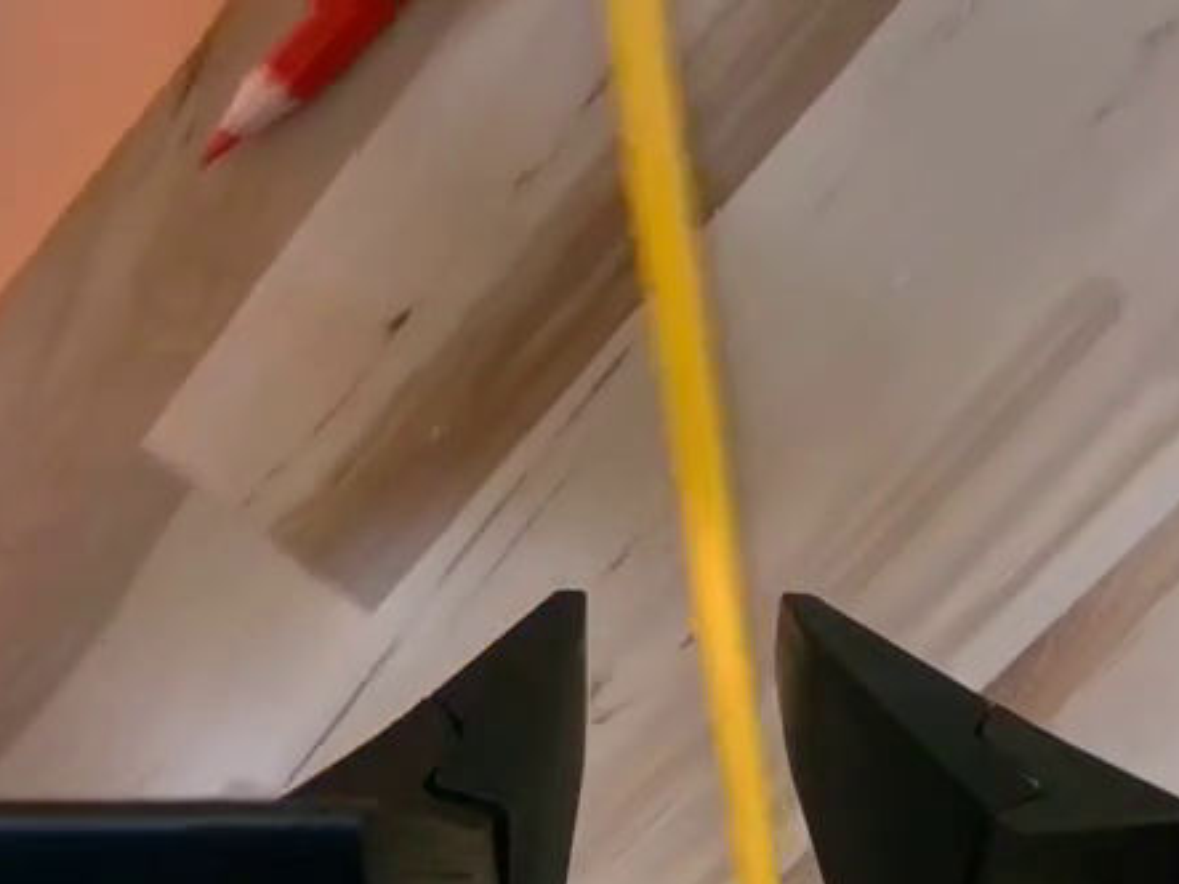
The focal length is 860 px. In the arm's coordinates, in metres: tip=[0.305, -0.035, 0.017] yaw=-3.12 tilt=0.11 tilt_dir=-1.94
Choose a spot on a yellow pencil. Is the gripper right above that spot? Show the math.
Yellow pencil: at (677, 400)
Going straight down, the gripper lands at: (674, 561)
Offset right in the image ≈ 0.000 m
Offset up in the image ≈ 0.026 m
Image right, in the arm's axes = (cos(yaw), sin(yaw)) = (cos(-3.12), sin(-3.12)) = (-1.000, -0.022)
Image up, in the arm's axes = (-sin(yaw), cos(yaw)) = (0.022, -1.000)
Move = offset right · image right + offset up · image up = 0.000 · (-1.000, -0.022) + 0.026 · (0.022, -1.000) = (0.001, -0.026) m
Target = tip + move = (0.305, -0.035) + (0.001, -0.026) = (0.306, -0.061) m
Length of the move = √(0.001² + (-0.026)²) = 0.026 m
Lined up (within 0.02 m)? 0.026 ≥ 0.02, so no
